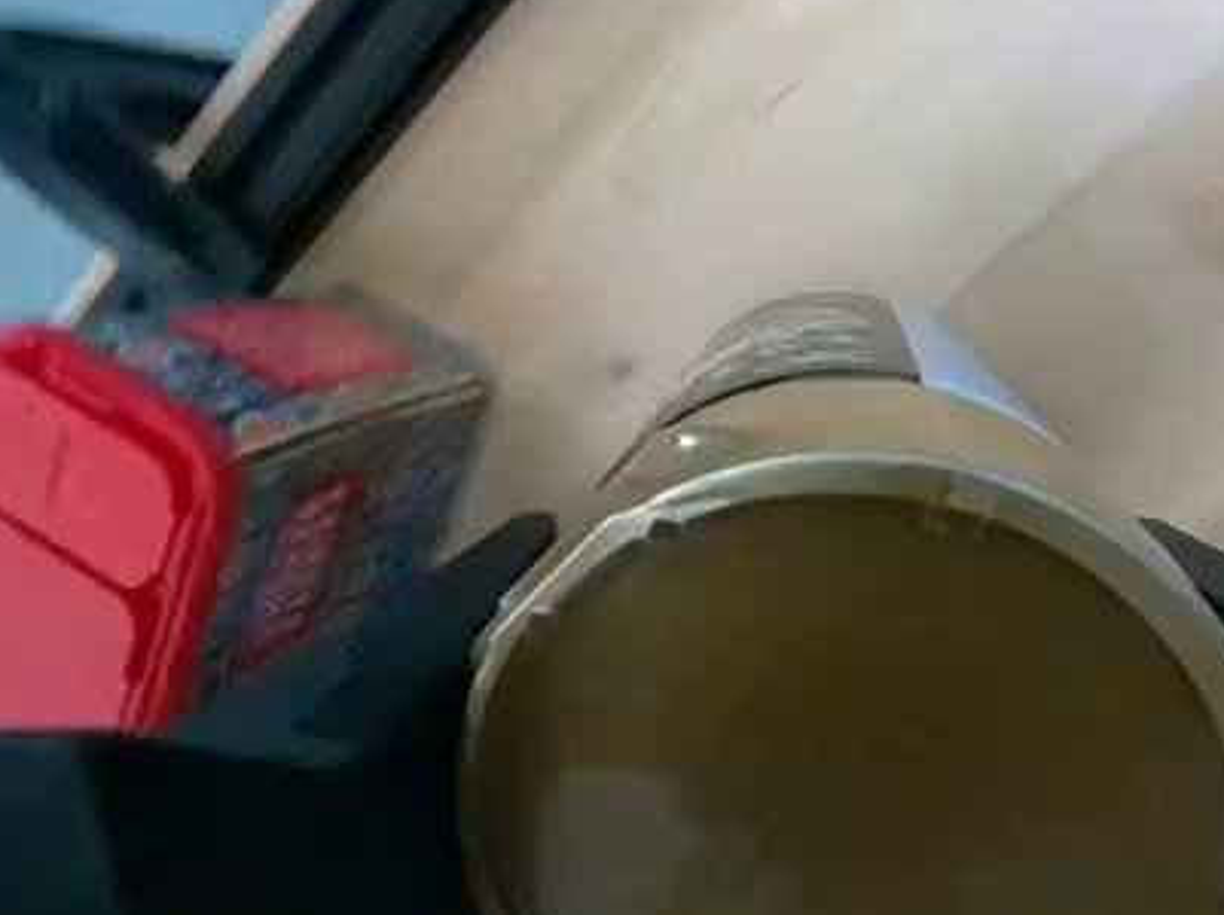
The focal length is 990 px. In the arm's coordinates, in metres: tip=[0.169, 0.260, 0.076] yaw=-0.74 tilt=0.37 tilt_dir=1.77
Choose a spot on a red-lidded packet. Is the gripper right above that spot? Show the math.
Red-lidded packet: pixel (129, 523)
Spot straight below the gripper: (805, 566)
Error right in the image ~ -0.092 m
Error up in the image ~ -0.001 m
Image right, in the arm's axes = (cos(yaw), sin(yaw)) = (cos(-0.74), sin(-0.74)) = (0.738, -0.674)
Image up, in the arm's axes = (-sin(yaw), cos(yaw)) = (0.674, 0.738)
Move = error right * image right + error up * image up = -0.092 * (0.738, -0.674) + (-0.001) * (0.674, 0.738) = (-0.069, 0.061) m
Target = tip + move = (0.169, 0.260) + (-0.069, 0.061) = (0.100, 0.321) m
Length of the move = sqrt((-0.069)**2 + 0.061**2) = 0.092 m
Lined up (within 0.02 m)? 0.092 >= 0.02, so no
